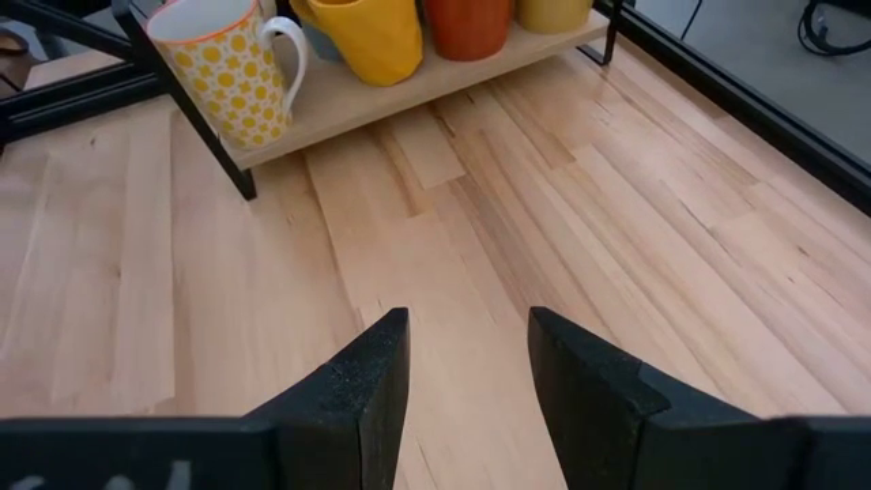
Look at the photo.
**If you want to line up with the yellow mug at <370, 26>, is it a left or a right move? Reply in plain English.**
Relative to the gripper, the yellow mug at <370, 26> is on the left.

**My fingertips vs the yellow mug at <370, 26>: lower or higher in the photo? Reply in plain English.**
In the photo, the fingertips appear lower than the yellow mug at <370, 26>.

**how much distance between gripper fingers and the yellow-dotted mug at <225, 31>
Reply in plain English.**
The yellow-dotted mug at <225, 31> lies roughly 30.3 centimeters from the fingertips.

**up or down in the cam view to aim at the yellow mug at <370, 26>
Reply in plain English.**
To face the yellow mug at <370, 26> head-on, the arm should shift in its camera frame up.

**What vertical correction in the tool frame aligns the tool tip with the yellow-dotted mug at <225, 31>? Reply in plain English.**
The up/down move of the end effector in its own frame that lines it up with the yellow-dotted mug at <225, 31> is 8.8 centimeters up.

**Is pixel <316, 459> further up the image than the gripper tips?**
No.

